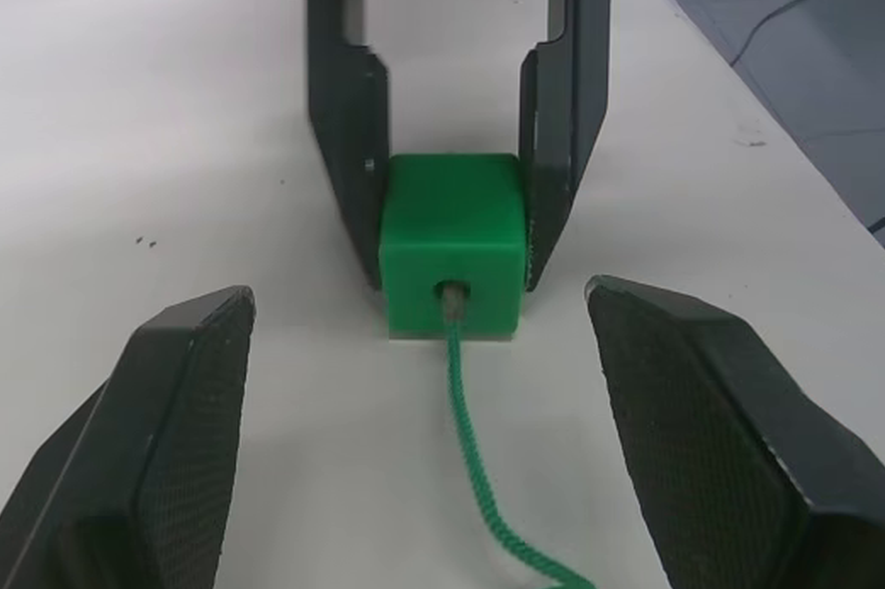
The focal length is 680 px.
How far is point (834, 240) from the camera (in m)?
0.158
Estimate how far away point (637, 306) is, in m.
0.082
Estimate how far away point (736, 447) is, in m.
0.061
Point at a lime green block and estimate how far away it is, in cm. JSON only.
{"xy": [454, 206], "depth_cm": 13.7}
